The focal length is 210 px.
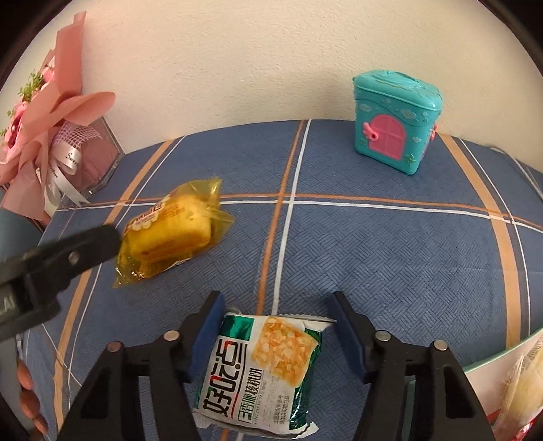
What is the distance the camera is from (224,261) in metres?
0.146

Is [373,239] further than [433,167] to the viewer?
No

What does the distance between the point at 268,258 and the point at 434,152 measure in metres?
0.229

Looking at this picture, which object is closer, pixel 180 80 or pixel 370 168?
pixel 370 168

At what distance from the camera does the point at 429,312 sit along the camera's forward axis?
0.094 m

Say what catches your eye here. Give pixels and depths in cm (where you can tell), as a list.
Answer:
- teal toy house [395,123]: 14.2 cm
- counter [373,237]: 13.4 cm
- yellow snack packet [172,231]: 13.1 cm
- pink paper bouquet [49,128]
- green-and-white biscuit packet [260,370]: 8.0 cm

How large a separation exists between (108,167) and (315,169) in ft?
1.271

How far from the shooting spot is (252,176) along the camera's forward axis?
0.199 metres

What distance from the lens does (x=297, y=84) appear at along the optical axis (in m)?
0.230

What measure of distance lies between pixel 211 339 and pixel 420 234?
153 millimetres

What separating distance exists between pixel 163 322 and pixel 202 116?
0.942 ft

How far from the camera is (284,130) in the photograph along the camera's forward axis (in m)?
0.248

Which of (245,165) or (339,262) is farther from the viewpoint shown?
(245,165)

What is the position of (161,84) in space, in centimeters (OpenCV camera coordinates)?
(-17.0, -21.7, 24.4)

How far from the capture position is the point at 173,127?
0.304 metres

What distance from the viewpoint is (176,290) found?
0.139 meters

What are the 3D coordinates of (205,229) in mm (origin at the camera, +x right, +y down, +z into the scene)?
(-46, 6, 141)

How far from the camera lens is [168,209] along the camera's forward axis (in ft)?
0.429
